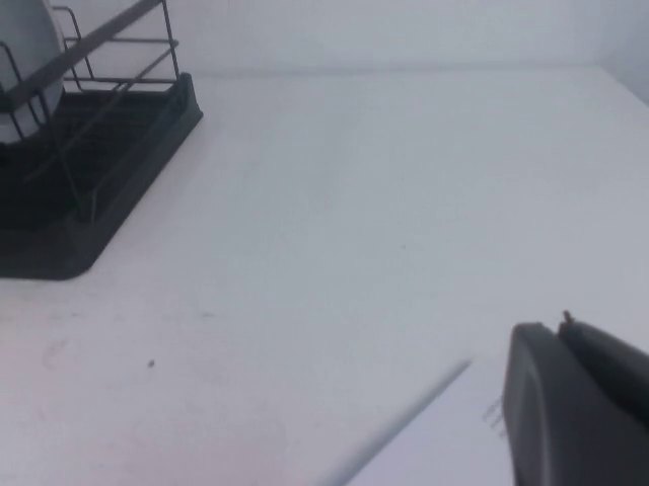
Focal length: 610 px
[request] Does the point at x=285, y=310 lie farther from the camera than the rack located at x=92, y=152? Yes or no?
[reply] no
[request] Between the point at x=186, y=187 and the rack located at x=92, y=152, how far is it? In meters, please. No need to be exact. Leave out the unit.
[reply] 0.08
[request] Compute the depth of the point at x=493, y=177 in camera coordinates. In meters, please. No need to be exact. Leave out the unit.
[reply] 0.50
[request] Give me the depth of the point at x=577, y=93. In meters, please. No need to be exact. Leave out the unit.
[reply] 0.64
